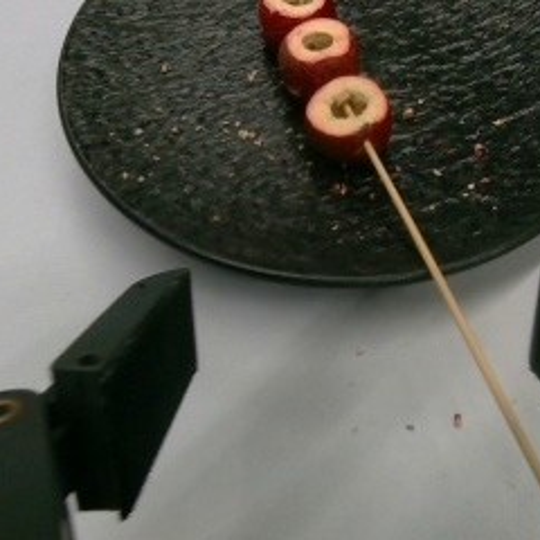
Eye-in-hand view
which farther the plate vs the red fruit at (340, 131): the plate
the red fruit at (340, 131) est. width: 2.8 cm
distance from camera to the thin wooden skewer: 15.1 cm
